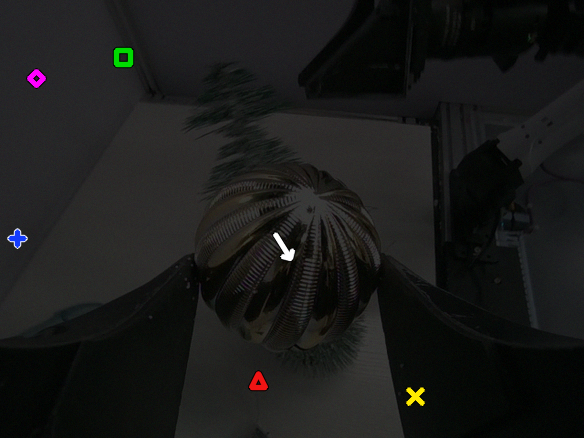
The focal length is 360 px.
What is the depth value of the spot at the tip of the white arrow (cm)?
12.4cm

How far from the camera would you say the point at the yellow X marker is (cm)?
10.2cm

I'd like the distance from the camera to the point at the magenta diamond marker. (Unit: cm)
62.7cm

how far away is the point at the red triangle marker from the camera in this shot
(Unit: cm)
50.2cm

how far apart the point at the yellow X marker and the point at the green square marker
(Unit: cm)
96.4cm

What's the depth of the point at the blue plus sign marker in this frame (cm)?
63.0cm

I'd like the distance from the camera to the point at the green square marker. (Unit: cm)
83.7cm

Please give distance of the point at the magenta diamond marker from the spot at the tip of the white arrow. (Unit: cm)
73.0cm

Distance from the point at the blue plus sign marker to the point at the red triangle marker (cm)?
50.1cm

